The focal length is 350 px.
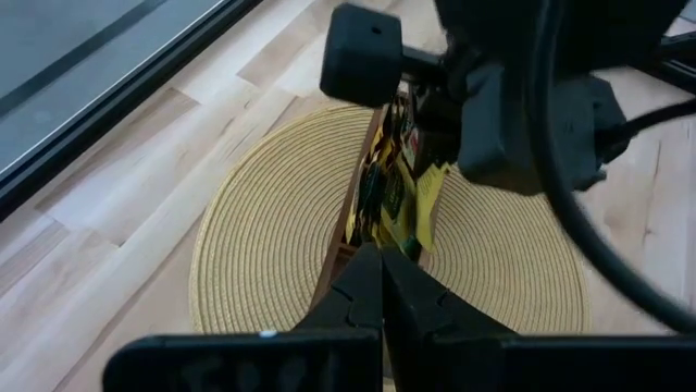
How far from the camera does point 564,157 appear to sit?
14.3 centimetres

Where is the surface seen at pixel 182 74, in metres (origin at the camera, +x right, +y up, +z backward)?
(-0.190, 0.140, -0.394)

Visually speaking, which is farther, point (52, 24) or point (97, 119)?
point (52, 24)

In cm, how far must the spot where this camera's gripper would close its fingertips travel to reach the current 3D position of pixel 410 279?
2.9

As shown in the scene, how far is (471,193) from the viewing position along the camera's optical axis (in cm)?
37.0

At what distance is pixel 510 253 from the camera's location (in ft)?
1.13

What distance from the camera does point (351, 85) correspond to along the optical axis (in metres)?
0.18

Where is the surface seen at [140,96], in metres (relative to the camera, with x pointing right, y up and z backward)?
(-0.221, 0.108, -0.367)

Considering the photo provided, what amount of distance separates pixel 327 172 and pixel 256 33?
0.22m

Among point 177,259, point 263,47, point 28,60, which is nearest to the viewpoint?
point 177,259

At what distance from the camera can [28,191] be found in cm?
30.7

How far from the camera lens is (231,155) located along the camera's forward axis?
1.168 ft

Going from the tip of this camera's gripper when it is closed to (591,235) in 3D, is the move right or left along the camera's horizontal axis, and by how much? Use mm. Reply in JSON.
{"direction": "right", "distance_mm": 60}

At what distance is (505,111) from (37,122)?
169.1 centimetres

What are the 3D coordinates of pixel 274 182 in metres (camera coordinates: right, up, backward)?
(-0.075, 0.017, -0.346)

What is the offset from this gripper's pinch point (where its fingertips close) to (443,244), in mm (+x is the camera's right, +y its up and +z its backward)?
(79, -24, -231)

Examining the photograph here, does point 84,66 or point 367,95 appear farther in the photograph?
point 84,66

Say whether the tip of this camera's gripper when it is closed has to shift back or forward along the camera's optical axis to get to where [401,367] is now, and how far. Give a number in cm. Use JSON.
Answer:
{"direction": "back", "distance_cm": 3.2}

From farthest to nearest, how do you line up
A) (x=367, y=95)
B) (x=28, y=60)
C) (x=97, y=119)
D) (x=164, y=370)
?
(x=28, y=60) > (x=97, y=119) > (x=367, y=95) > (x=164, y=370)

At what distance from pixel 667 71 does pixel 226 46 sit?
599 mm

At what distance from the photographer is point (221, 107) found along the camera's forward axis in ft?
1.25

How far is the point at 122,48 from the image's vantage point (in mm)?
1498

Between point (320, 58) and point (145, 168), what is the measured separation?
23.6 centimetres

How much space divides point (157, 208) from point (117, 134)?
96mm

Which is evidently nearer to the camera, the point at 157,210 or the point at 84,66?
the point at 157,210

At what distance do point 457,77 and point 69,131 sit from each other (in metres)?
0.35

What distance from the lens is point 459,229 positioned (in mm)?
350
